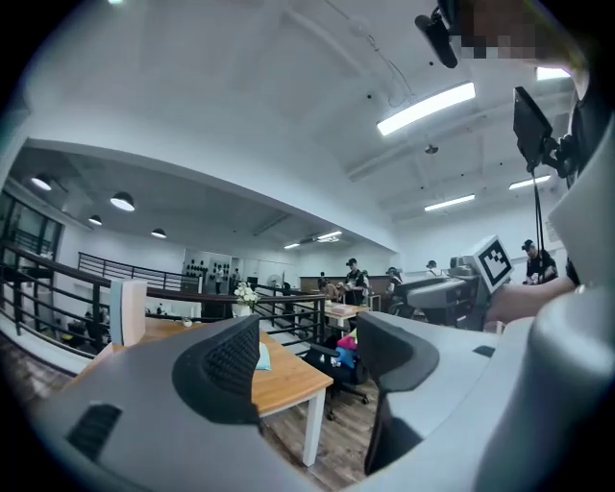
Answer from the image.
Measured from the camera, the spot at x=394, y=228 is 455 cm away.
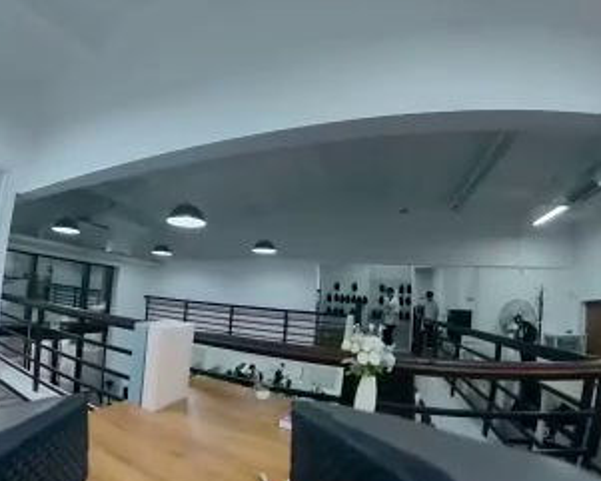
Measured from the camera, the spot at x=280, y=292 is 678 cm away.
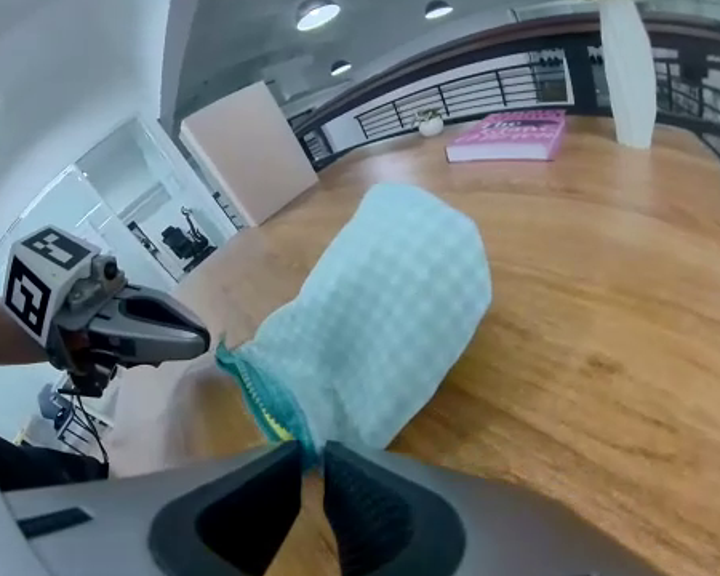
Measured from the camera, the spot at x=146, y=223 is 365 cm away.
